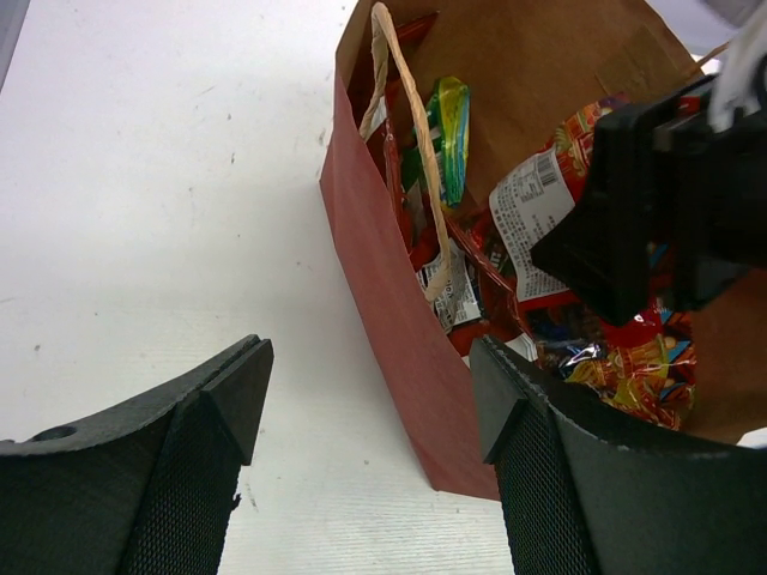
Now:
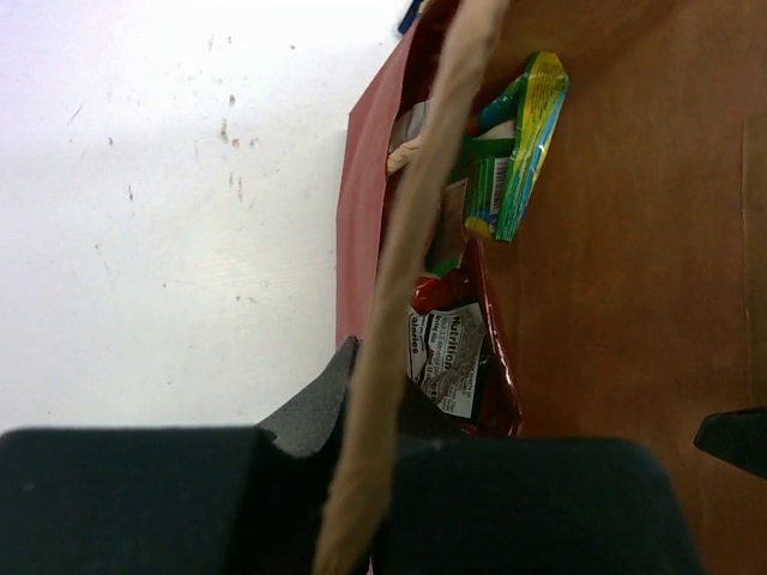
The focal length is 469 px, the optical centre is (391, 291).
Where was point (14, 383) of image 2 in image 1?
[73, 279]
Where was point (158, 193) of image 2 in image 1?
[256, 163]
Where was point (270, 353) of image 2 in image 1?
[314, 316]
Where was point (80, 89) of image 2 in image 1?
[218, 73]
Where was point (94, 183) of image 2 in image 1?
[205, 141]
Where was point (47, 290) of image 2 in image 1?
[134, 209]
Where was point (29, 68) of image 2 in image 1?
[183, 48]
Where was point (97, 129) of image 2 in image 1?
[222, 104]
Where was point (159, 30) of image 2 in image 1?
[293, 54]
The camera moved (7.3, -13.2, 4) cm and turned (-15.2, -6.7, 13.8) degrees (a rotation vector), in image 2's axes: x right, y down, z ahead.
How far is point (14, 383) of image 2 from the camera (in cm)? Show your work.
Match in image 1: (73, 279)
Lens distortion: small
Corrected for the turn = (73, 279) rotated by (15.2, 6.7, -13.8) degrees = (133, 225)
Shift in y = 225 − 383 = -158 px
Pixels from centre = 225 − 291 = -66 px
Depth = (focal length × move down − pixels from centre × move ahead) / shift = (469 × (-13.2) − (-66) × 4) / (-158) = (-6190.8 − (-264)) / (-158) = -5926.8 / (-158) = 37.5 cm
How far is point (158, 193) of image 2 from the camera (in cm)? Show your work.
Match in image 1: (256, 163)
Lens distortion: small
Corrected for the turn = (256, 163) rotated by (15.2, 6.7, -13.8) degrees = (259, 57)
Shift in y = 57 − 193 = -136 px
Pixels from centre = 57 − 291 = -234 px
Depth = (focal length × move down − pixels from centre × move ahead) / shift = (469 × (-13.2) − (-234) × 4) / (-136) = (-6190.8 − (-936)) / (-136) = -5254.8 / (-136) = 38.6 cm
